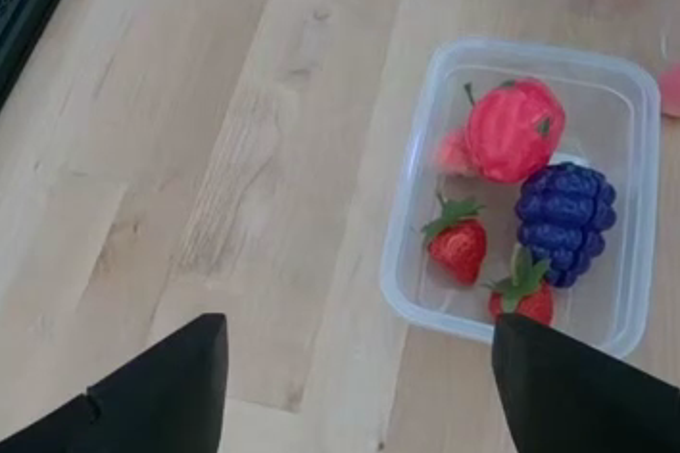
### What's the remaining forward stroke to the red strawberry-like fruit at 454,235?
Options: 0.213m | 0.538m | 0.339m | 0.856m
0.213m

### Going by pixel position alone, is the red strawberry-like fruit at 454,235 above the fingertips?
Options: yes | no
yes

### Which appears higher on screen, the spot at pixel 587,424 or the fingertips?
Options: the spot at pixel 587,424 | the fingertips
the fingertips

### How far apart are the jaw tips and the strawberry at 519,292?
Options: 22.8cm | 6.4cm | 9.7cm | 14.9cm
22.8cm

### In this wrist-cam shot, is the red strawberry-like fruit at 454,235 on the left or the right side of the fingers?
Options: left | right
right

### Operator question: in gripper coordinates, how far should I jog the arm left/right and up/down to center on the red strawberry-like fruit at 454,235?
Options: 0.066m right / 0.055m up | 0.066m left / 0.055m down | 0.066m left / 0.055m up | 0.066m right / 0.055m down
0.066m right / 0.055m down

